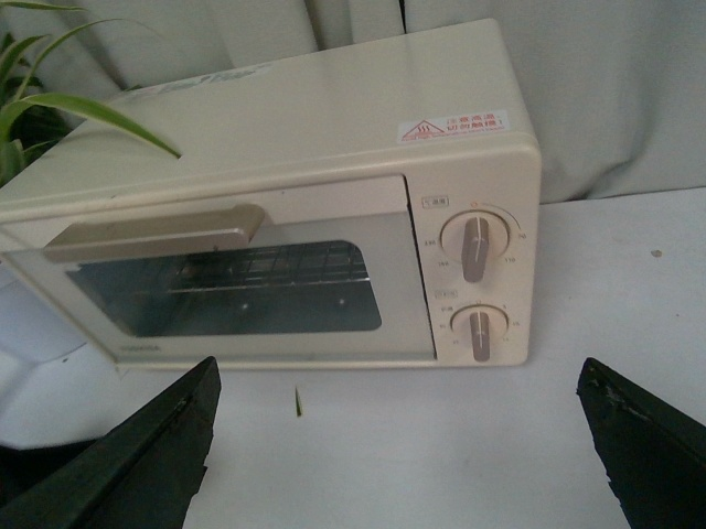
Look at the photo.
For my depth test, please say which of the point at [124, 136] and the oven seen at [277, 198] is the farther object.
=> the point at [124, 136]
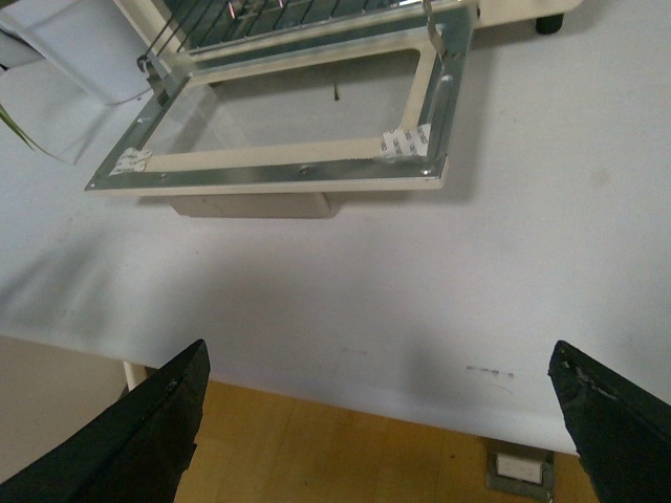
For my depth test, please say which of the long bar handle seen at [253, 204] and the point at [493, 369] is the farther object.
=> the long bar handle seen at [253, 204]
